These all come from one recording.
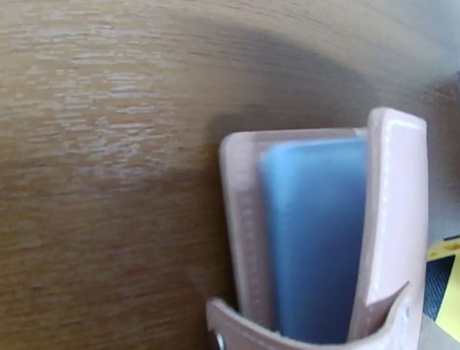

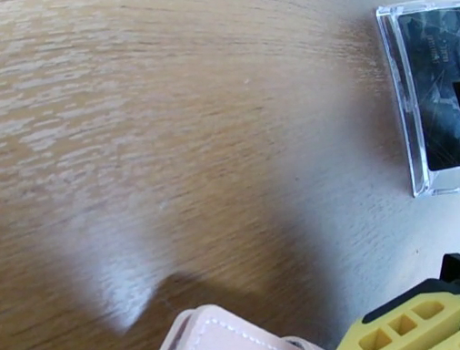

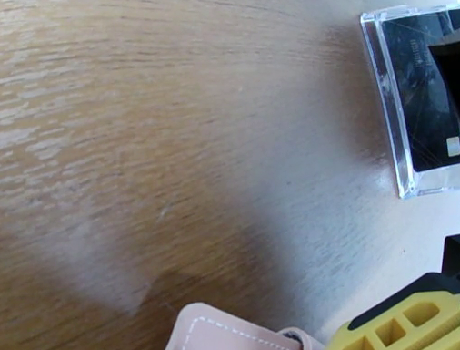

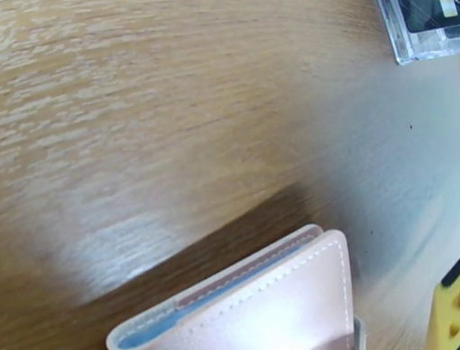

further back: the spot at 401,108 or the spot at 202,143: The spot at 401,108
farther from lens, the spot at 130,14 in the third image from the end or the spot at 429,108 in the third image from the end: The spot at 429,108 in the third image from the end
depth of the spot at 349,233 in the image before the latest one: 15 cm
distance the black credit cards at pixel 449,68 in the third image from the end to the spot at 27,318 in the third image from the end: 20 cm
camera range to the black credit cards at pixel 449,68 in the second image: 16 cm
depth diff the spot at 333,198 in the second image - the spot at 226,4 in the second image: 4 cm
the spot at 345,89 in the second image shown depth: 14 cm
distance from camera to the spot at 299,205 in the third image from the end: 12 cm
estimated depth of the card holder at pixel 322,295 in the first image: 9 cm
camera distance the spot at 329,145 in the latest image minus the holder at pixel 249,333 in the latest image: 4 cm
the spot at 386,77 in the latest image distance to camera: 16 cm
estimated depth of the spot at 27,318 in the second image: 7 cm
